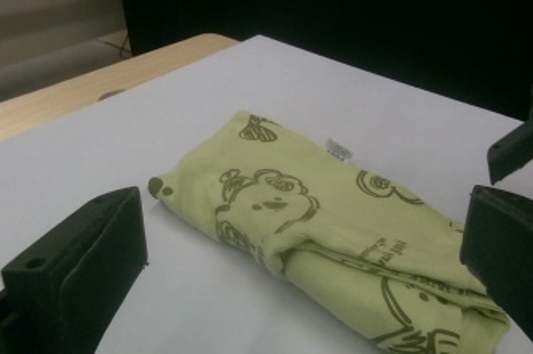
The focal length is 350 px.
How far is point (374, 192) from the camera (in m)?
0.252
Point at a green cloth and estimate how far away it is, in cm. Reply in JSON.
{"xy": [331, 225], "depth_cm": 20.5}
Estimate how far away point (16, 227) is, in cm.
22.7
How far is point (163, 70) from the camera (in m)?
0.465
